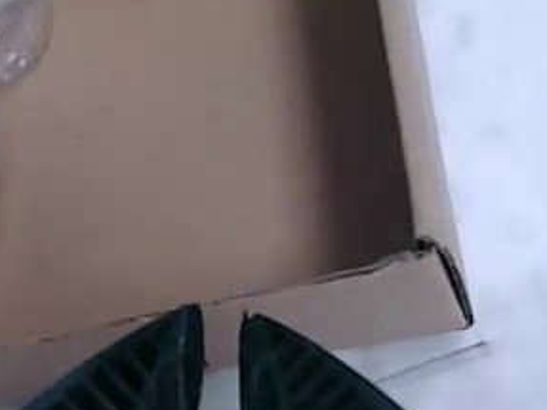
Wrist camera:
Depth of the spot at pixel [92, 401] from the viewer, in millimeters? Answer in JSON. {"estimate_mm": 113}
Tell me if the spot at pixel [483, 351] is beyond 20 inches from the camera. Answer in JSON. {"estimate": false}
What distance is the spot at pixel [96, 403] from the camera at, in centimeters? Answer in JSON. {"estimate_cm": 11.3}
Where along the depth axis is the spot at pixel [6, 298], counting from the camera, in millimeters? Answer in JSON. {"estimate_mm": 232}
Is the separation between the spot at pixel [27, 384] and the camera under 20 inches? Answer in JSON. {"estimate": true}
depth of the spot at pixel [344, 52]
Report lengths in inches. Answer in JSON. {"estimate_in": 9.1}
